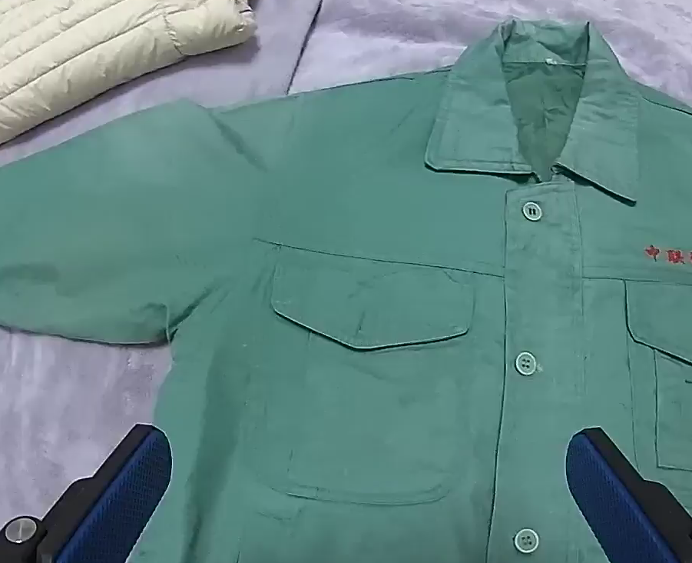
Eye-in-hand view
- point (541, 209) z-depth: 330 mm.
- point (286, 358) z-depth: 307 mm.
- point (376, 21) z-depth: 438 mm.
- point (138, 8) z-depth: 364 mm.
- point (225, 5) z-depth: 365 mm.
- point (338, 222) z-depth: 344 mm.
